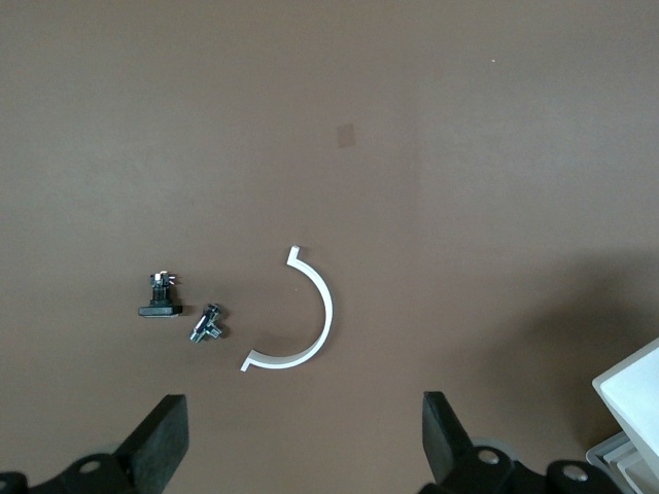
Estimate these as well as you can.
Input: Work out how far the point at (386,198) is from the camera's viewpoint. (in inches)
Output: 21.7 inches
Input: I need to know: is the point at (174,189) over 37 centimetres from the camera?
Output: Yes
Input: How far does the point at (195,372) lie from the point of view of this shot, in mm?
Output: 601 millimetres
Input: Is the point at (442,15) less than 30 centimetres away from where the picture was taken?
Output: No
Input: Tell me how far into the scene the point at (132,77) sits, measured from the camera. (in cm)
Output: 55.4 centimetres
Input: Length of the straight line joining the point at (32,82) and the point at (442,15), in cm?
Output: 57.7 centimetres
